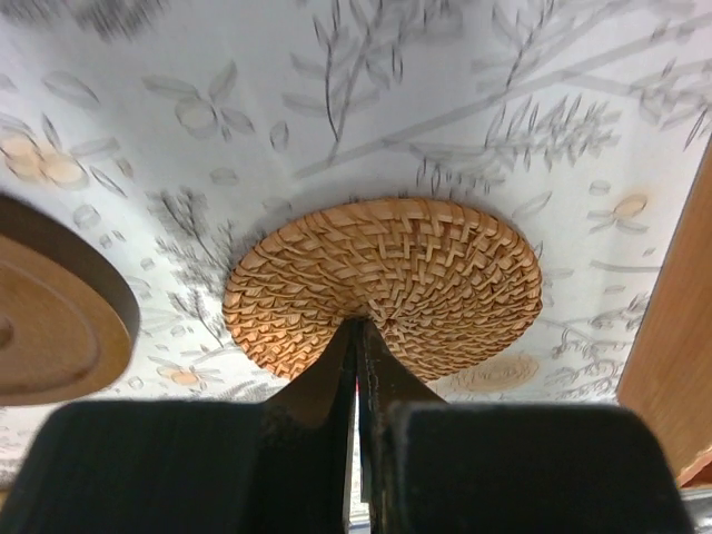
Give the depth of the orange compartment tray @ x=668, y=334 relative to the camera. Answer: Approximately 6.1 in.
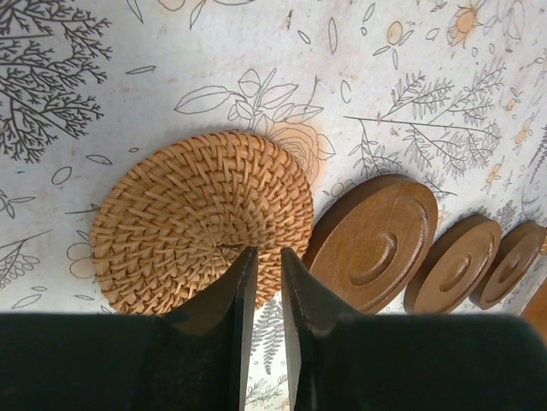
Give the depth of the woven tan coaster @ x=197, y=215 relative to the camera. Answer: Approximately 5.1 in.
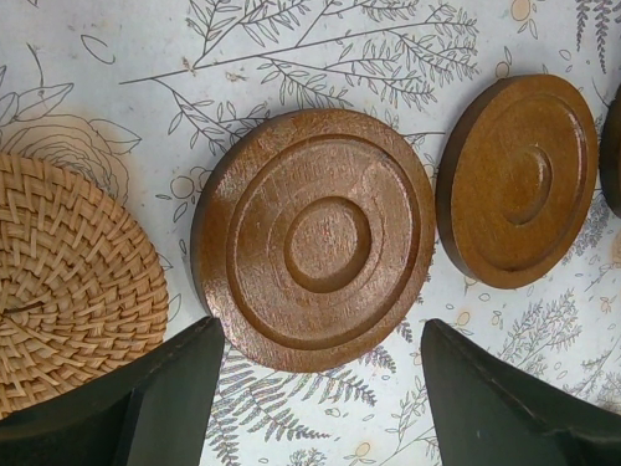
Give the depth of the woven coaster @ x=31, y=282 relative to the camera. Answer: Approximately 6.0 in.
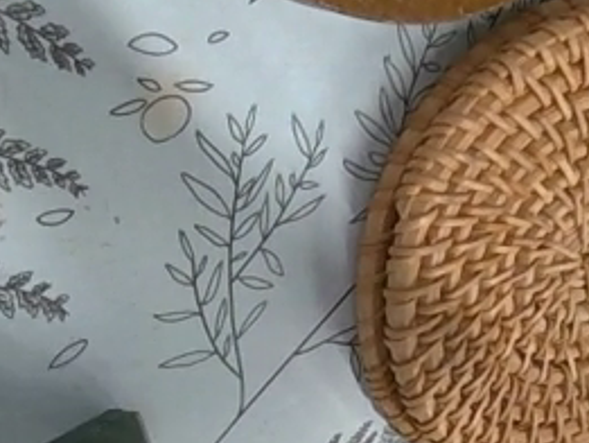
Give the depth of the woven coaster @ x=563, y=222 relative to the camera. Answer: Approximately 6.6 in.
